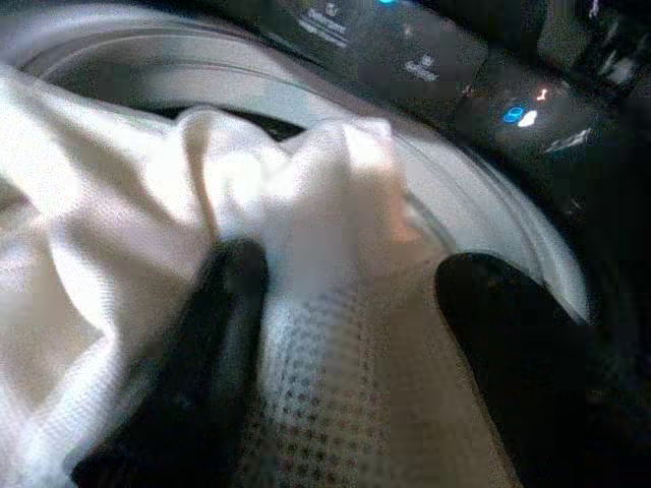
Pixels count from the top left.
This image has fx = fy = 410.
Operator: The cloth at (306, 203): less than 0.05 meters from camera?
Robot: No
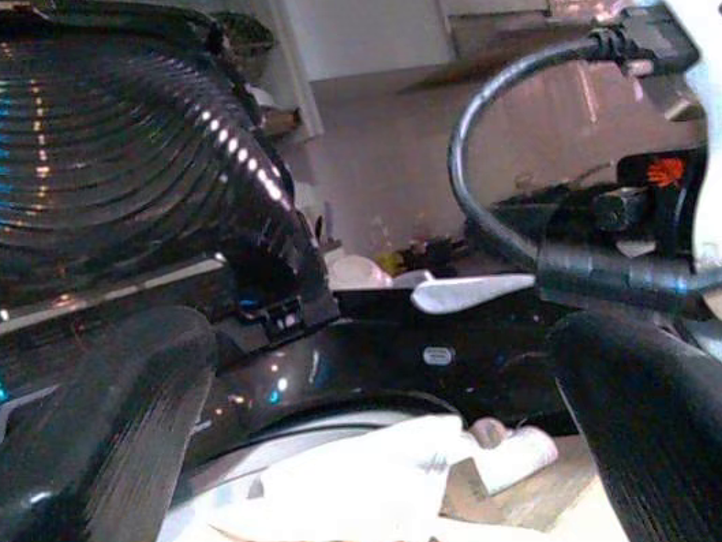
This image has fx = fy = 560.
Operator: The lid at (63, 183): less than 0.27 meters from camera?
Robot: No
